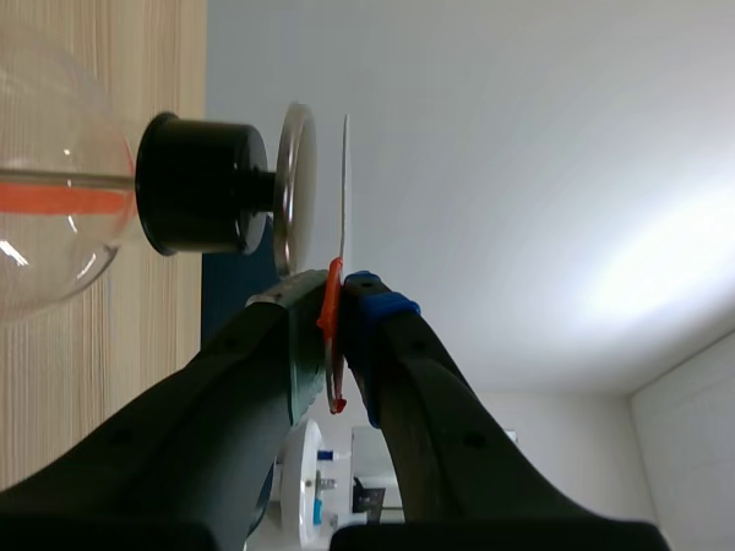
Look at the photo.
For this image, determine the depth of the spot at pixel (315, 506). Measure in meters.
Around 2.411 meters.
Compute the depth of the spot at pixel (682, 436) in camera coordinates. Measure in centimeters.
230.9 centimeters or so.
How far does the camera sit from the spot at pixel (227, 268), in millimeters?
Approximately 580 millimeters.
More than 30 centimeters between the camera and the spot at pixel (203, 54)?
Yes.
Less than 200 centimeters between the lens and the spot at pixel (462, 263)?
Yes.
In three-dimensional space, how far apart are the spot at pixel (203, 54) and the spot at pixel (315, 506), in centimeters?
Looks like 236.8 centimeters.
